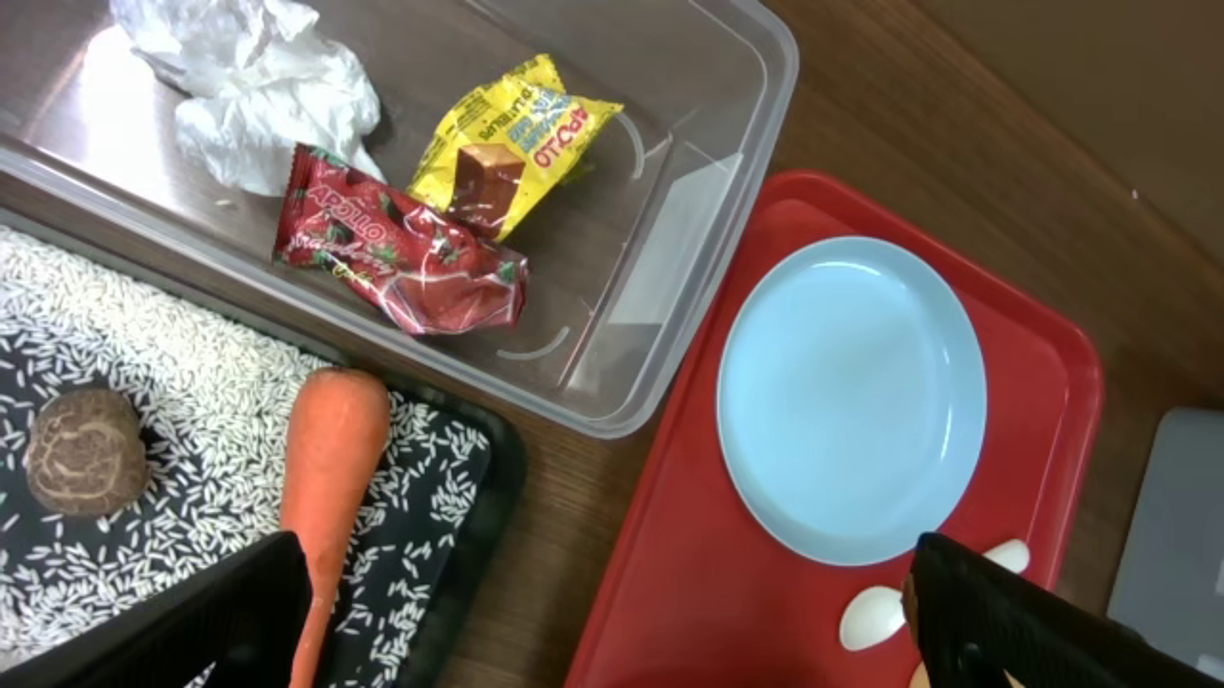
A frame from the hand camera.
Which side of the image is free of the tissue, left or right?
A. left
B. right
B
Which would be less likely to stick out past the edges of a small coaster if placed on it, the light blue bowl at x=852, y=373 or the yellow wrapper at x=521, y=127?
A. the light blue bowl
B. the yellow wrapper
B
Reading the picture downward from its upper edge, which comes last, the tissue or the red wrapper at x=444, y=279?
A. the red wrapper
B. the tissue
A
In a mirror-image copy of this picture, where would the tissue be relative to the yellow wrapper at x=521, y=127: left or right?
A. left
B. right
B
